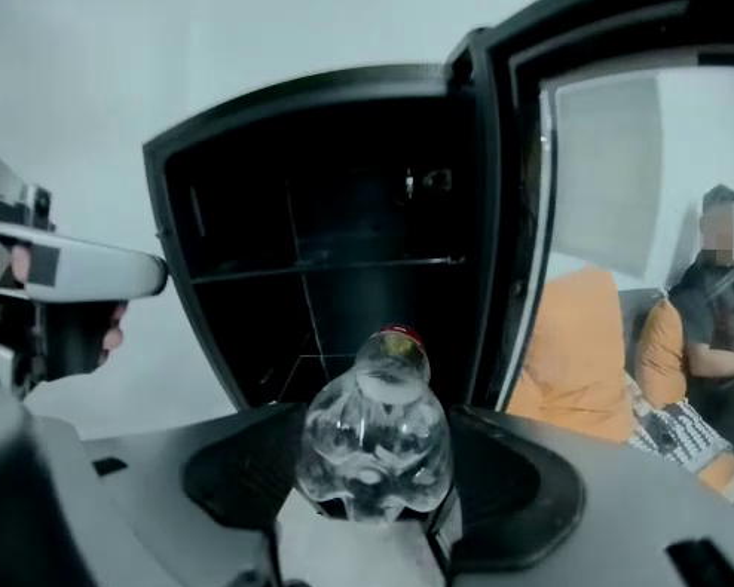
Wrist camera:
estimated depth of the spot at pixel (559, 403) (m) = 0.40
camera range to the spot at pixel (562, 204) (m) = 0.12
the spot at pixel (562, 346) or the spot at pixel (241, 116) farther away = spot at pixel (562, 346)
the spot at pixel (480, 376) camera depth (m) = 0.20
